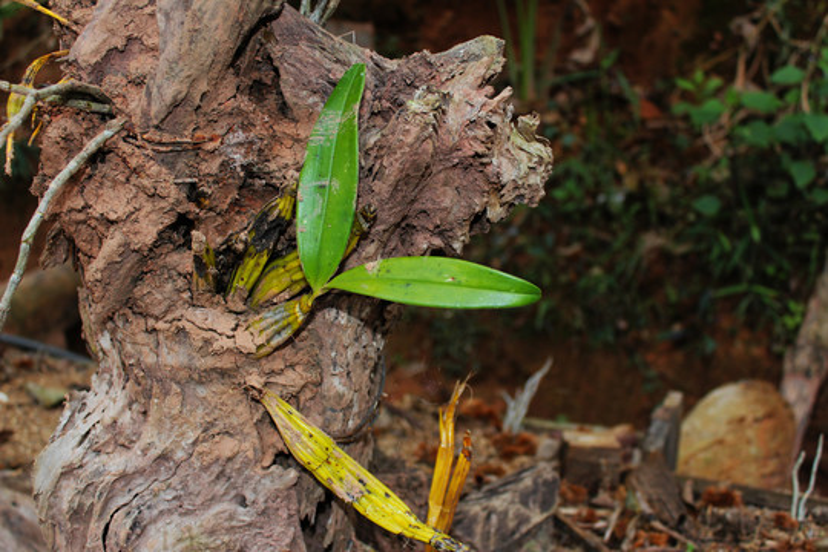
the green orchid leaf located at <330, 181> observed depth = 79.0 cm
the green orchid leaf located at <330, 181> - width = 3.9 cm
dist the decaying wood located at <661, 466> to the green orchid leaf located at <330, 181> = 56.5 cm
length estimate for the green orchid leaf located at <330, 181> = 15.3 cm
